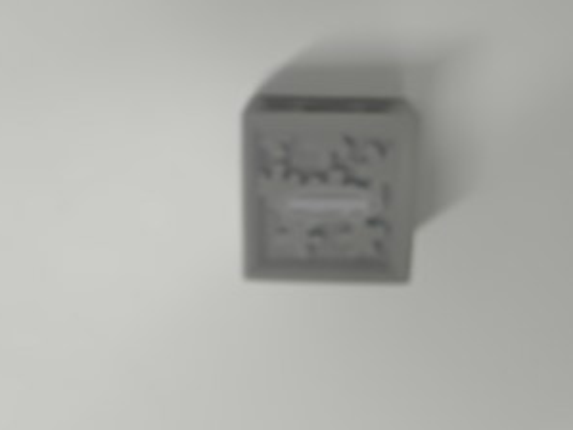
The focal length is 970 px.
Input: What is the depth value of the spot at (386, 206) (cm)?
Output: 30.7 cm
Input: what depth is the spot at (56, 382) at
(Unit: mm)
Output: 380 mm
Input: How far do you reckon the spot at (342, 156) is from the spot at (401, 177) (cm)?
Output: 2.0 cm
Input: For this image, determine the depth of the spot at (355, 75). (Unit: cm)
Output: 35.1 cm
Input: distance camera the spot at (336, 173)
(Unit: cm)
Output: 30.5 cm
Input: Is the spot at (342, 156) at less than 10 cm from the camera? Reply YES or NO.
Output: NO
